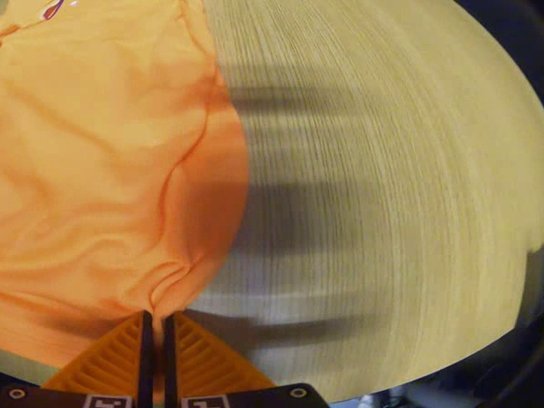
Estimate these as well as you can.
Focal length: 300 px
How far is the spot at pixel x=76, y=118 from me, looking through this camera? In meters, please. Answer in a sentence. The spot at pixel x=76, y=118 lies at roughly 0.146 m from the camera.
From the camera's point of view, which is nearer: the spot at pixel x=228, y=383 or the spot at pixel x=19, y=76? Answer in a sentence. For the spot at pixel x=228, y=383 versus the spot at pixel x=19, y=76, closer to the camera is the spot at pixel x=228, y=383.
How far off is the spot at pixel x=118, y=358 from the spot at pixel x=315, y=51? In meters, please. Answer in a sentence. Taking depth into account, the spot at pixel x=315, y=51 and the spot at pixel x=118, y=358 are 0.242 m apart.
Is the spot at pixel x=118, y=358 or the spot at pixel x=315, y=51 the nearer one? Answer in a sentence. Of the two, the spot at pixel x=118, y=358 and the spot at pixel x=315, y=51, the one nearest the camera is the spot at pixel x=118, y=358.
From the viewpoint of this shot, is the spot at pixel x=374, y=164 under 0.3 m away? Yes.
Estimate the camera's range to the spot at pixel x=303, y=22. In meters, please. Answer in a sentence. The distance between the lens and the spot at pixel x=303, y=22 is 0.207 m.
Find the real distance, not the image one, between the spot at pixel x=228, y=383 and the spot at pixel x=76, y=118. In meters, please. Answer in a sentence. In the real scene, the spot at pixel x=228, y=383 and the spot at pixel x=76, y=118 are separated by 0.184 m, point to point.
what is distance between the spot at pixel x=19, y=76 and the spot at pixel x=374, y=164
In meters, please. Answer in a sentence. The segment joining the spot at pixel x=19, y=76 and the spot at pixel x=374, y=164 has a length of 0.272 m.
